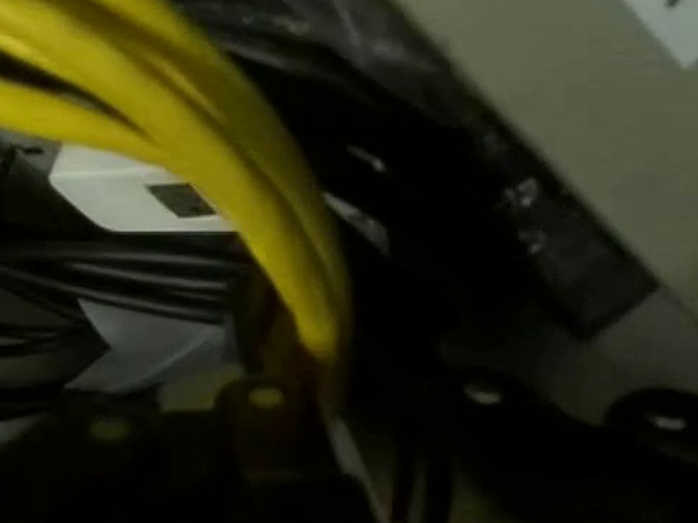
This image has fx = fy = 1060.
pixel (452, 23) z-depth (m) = 0.117
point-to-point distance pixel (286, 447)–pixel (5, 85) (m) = 0.054
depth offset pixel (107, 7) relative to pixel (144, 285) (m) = -0.067
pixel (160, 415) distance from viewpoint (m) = 0.118
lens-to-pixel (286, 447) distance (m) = 0.112
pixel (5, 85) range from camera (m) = 0.121
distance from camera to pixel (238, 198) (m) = 0.127
